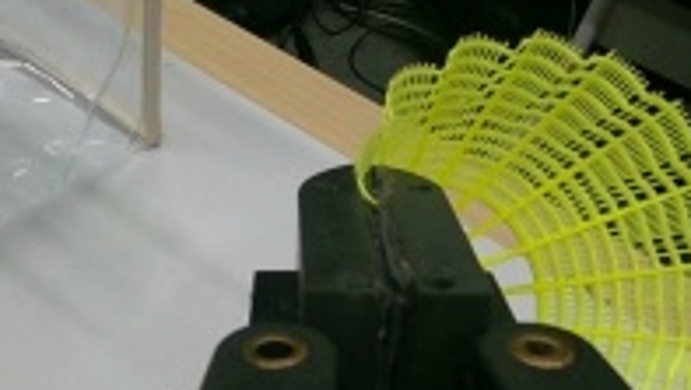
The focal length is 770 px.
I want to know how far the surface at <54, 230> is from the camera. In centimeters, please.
35.8 cm

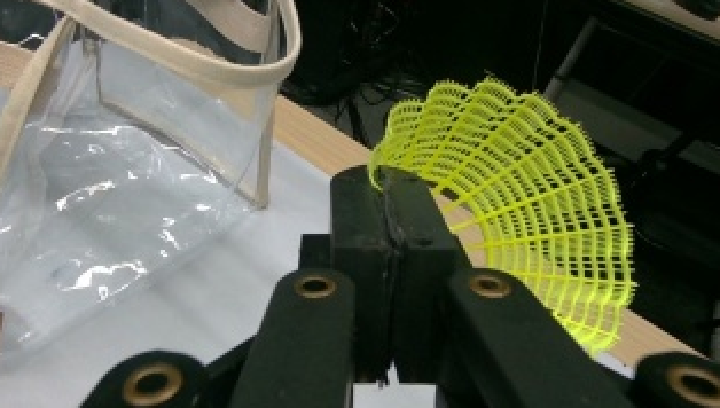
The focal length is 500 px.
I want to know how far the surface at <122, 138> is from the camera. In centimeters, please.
42.8 cm

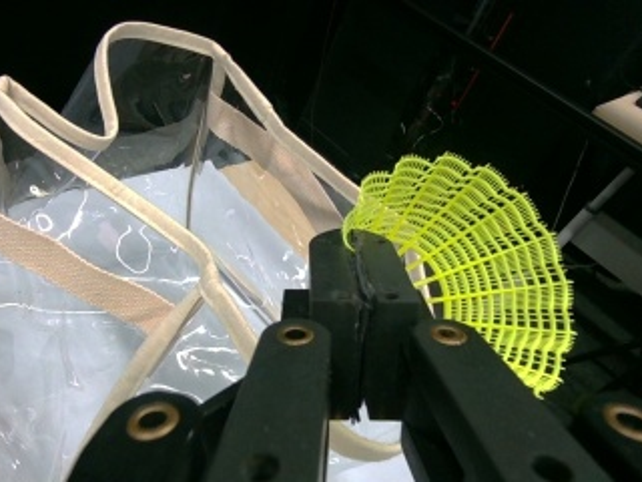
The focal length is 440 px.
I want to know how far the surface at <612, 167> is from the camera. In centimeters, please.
144.9 cm

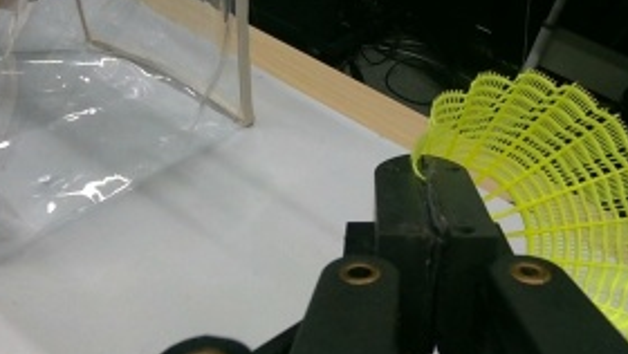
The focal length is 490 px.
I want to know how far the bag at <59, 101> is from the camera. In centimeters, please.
43.5 cm

